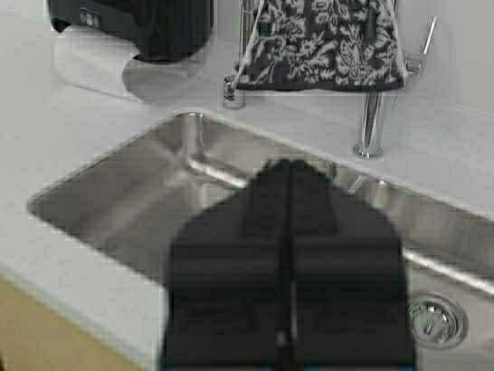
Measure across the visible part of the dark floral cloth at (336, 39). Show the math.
True size ≈ 20.5 cm
Edge pixels: (249, 44), (397, 36)
Size in pixels = sqrt((397 - 249)^2 + (44 - 36)^2) = 148 px
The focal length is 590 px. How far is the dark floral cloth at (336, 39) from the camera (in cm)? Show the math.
Depth = focal length * true size / size in pixels = 590 * 20.5 / 148 = 81.7 cm
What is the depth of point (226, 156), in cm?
104.9
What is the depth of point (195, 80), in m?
1.13
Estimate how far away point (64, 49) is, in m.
1.04
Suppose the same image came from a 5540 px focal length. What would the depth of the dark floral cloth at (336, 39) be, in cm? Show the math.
Depth = focal length * true size / size in pixels = 5540 * 20.5 / 148 = 767.4 cm
